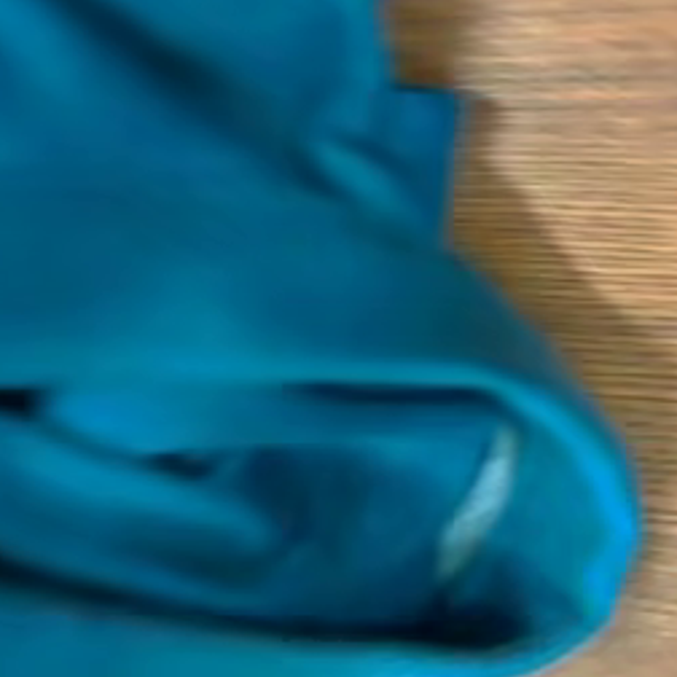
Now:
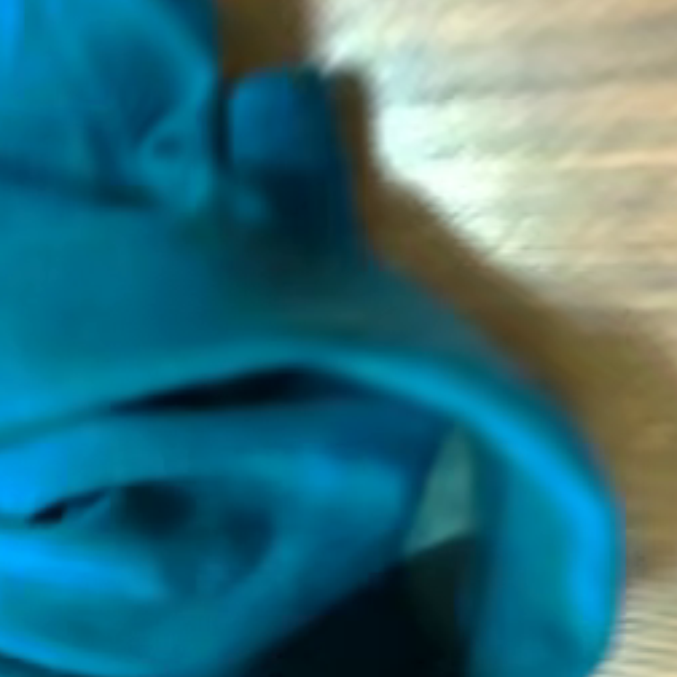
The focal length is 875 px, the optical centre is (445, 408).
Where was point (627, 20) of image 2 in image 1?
out of view
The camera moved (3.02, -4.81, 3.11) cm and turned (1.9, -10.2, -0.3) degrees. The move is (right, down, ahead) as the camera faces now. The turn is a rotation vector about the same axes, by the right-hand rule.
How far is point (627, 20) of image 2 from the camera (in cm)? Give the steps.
Match in image 1: out of view, so can't triangulate
Depth by eye: about 16.9 cm
